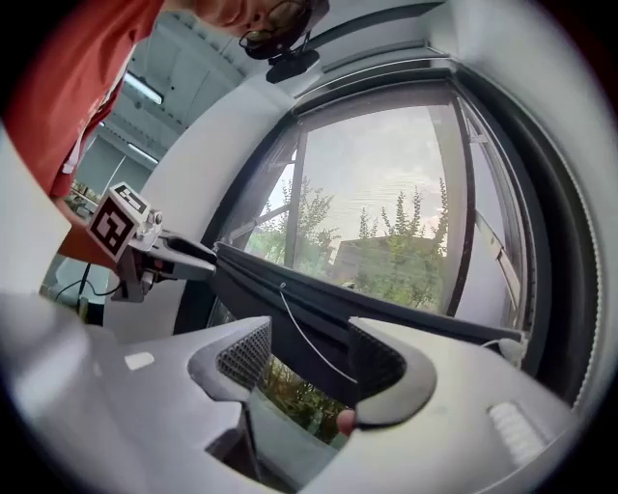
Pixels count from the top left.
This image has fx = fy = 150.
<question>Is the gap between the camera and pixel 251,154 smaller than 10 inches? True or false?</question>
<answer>false</answer>
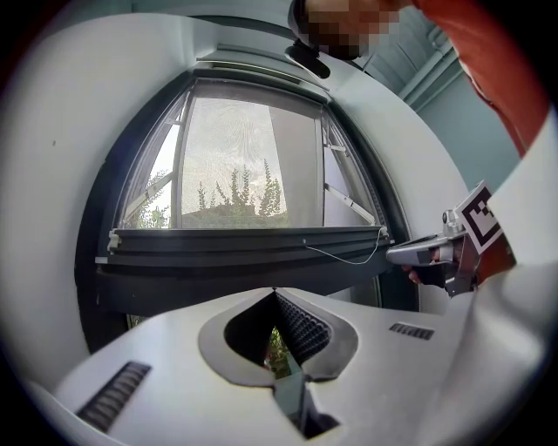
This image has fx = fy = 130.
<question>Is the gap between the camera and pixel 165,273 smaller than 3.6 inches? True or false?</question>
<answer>false</answer>
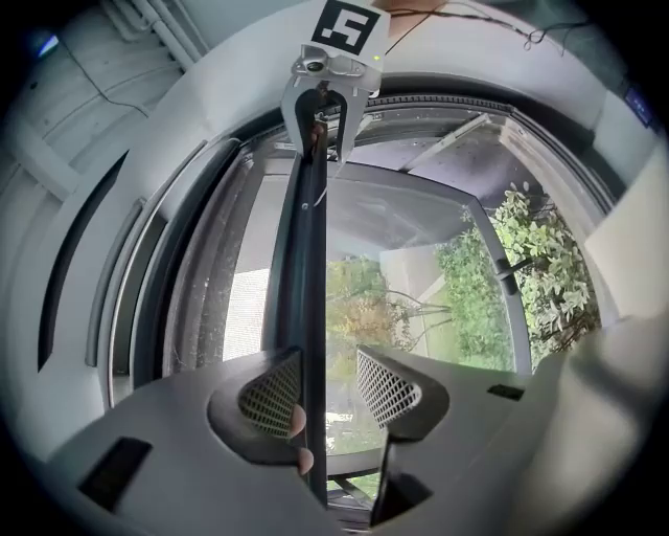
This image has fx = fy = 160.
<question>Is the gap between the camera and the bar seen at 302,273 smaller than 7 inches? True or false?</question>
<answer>true</answer>
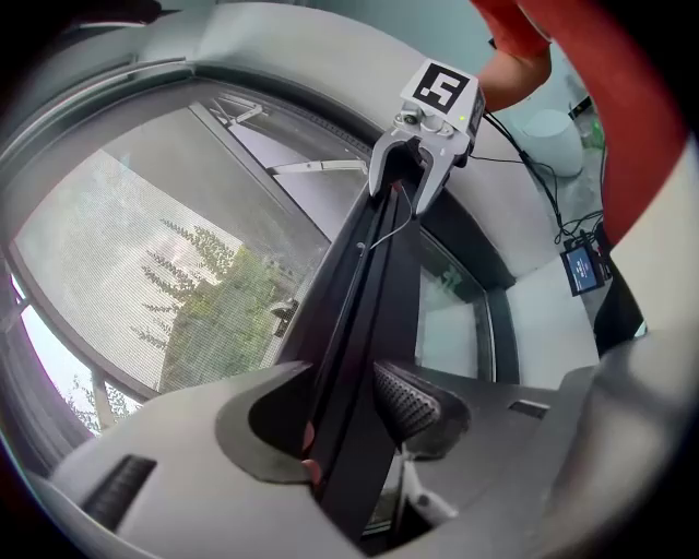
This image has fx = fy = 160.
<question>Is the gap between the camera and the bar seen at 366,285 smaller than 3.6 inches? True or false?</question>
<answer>false</answer>
